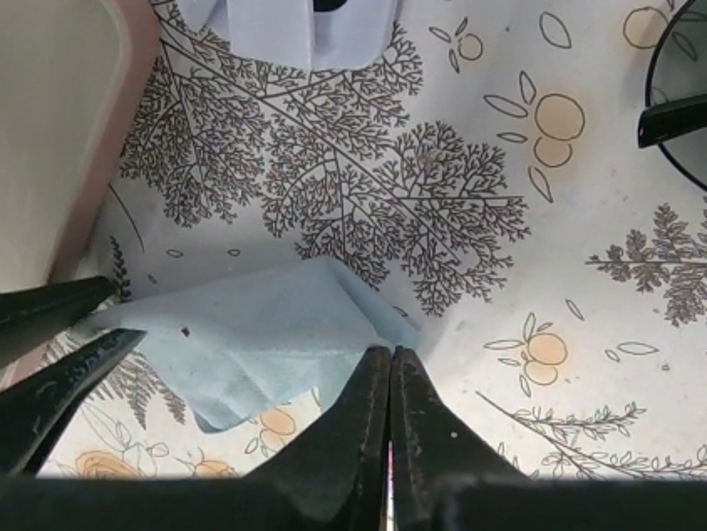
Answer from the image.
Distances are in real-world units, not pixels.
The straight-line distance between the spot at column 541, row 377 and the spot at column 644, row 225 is 5.0 cm.
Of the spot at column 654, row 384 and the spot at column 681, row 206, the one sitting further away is the spot at column 654, row 384.
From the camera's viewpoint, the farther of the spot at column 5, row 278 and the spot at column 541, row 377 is the spot at column 5, row 278.
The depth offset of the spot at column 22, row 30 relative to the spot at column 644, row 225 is 4.3 cm.
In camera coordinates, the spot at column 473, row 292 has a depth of 16.8 cm.
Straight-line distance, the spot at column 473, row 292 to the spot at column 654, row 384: 5.1 cm.
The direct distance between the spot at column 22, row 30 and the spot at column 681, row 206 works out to 17.6 cm.
